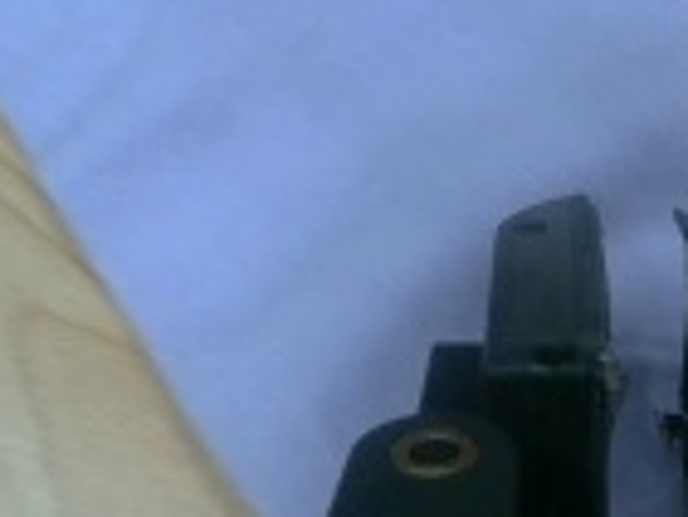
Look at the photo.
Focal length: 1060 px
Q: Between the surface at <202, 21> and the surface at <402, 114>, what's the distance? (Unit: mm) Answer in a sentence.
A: I'd say 31 millimeters.
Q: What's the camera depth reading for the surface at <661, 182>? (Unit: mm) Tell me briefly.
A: About 108 millimeters.
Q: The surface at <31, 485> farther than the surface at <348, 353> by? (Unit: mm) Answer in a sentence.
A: The surface at <31, 485> is 24 millimeters farther back.
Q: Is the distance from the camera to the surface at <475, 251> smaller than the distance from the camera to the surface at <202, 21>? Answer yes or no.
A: yes
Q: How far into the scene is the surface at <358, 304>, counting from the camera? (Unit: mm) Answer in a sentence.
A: That's 109 millimeters.
